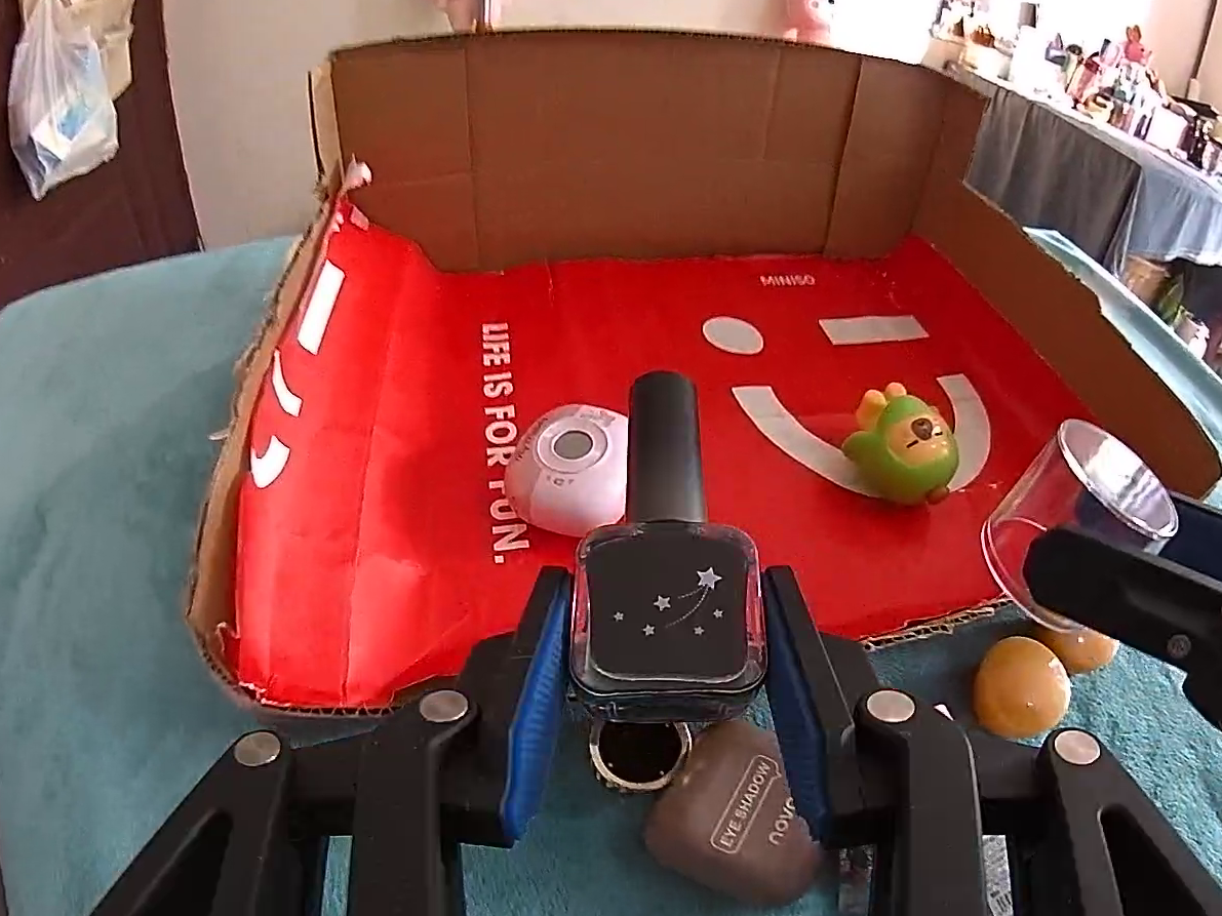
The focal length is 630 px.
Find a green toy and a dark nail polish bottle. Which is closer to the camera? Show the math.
Green toy: at (899, 451), depth ≈ 23.1 cm
Dark nail polish bottle: at (666, 620), depth ≈ 10.7 cm
Comparison: 10.7 < 23.1
Closer to the camera: dark nail polish bottle
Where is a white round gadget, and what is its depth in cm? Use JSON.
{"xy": [565, 467], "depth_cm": 21.4}
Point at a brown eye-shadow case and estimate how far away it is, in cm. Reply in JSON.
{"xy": [734, 827], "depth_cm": 14.2}
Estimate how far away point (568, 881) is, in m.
0.139
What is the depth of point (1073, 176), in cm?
106.4
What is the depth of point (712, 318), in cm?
33.2
